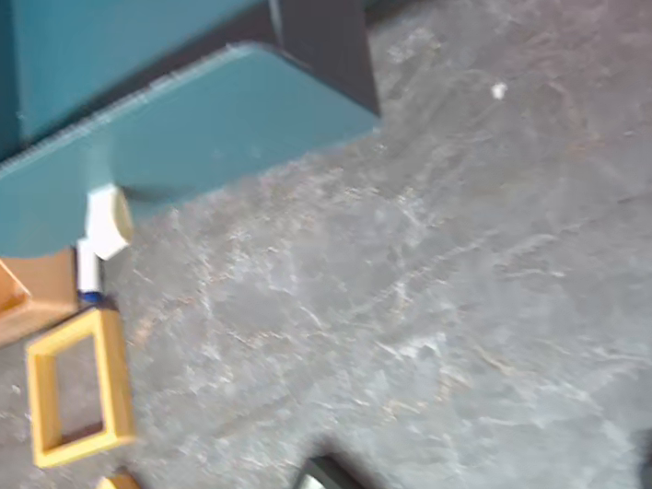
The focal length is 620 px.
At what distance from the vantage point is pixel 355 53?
18.1cm

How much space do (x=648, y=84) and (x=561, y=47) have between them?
4.3cm

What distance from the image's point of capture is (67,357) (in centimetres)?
46.6

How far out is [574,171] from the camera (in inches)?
12.05

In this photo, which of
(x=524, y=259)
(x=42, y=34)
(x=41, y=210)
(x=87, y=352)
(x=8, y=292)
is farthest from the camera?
(x=8, y=292)

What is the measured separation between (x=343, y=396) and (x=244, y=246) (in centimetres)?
11.2

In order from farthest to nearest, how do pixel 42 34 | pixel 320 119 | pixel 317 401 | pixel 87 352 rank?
pixel 87 352 → pixel 317 401 → pixel 42 34 → pixel 320 119

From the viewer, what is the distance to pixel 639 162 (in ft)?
0.96

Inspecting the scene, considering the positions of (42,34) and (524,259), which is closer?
(42,34)

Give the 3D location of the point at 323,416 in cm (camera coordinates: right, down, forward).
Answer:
(-0.3, 9.0, 34.8)

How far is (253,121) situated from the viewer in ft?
0.57

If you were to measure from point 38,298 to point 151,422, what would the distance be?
4.84 inches

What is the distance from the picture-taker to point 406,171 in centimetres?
34.8

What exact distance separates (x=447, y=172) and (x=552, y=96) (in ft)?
0.19

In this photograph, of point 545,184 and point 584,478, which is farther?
point 545,184

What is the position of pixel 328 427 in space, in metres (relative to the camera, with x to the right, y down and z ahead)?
(-0.001, 0.095, 0.345)

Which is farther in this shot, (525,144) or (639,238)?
(525,144)

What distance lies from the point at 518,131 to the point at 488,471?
0.15 m

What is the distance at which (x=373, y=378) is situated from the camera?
1.106 ft

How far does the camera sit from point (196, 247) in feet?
1.37

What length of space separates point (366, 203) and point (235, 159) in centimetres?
16.7

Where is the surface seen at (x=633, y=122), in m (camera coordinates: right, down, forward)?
(0.133, -0.050, 0.298)

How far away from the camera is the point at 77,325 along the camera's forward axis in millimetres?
443
